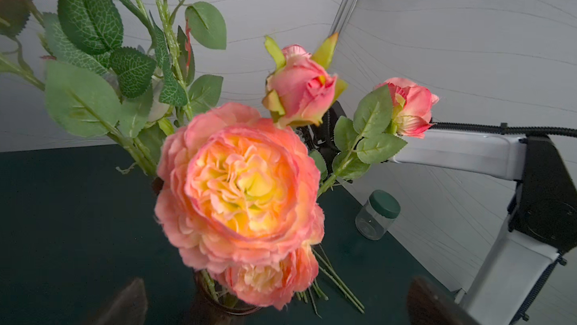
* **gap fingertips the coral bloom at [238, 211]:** 4.4 cm
